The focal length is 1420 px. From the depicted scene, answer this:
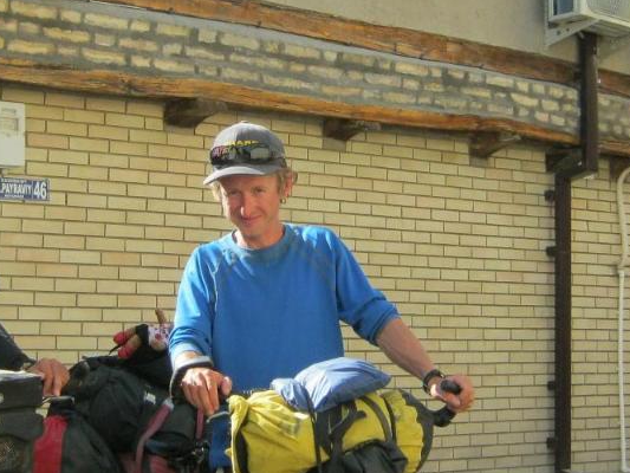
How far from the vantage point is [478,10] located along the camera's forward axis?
9375mm

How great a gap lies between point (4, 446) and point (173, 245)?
4.42 m

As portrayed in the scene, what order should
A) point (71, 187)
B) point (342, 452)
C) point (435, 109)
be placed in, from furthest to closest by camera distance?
point (435, 109) → point (71, 187) → point (342, 452)

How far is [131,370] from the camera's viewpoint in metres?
4.23

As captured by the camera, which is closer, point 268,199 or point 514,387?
point 268,199

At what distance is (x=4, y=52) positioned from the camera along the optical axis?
6.74 metres

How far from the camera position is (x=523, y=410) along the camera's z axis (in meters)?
9.63

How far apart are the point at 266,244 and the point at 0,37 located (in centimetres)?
313

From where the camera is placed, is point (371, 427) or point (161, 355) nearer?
point (371, 427)

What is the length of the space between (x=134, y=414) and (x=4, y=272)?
311 cm

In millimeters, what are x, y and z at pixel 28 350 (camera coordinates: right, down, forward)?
(-1429, 572, 7059)

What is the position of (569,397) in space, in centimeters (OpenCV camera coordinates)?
(169, 108, 977)

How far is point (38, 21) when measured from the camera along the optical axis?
691cm

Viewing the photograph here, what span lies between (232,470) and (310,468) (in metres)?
0.48

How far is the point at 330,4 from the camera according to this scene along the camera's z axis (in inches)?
334

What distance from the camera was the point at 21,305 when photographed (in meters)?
7.06

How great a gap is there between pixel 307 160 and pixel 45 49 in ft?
6.65

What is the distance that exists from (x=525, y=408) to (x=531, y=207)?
1.34 m

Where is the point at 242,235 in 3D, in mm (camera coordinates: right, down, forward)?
(-209, -2, 4107)

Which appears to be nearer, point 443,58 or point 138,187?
point 138,187

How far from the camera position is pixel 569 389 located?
976cm

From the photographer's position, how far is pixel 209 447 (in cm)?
400

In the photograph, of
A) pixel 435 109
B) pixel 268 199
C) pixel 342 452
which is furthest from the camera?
pixel 435 109
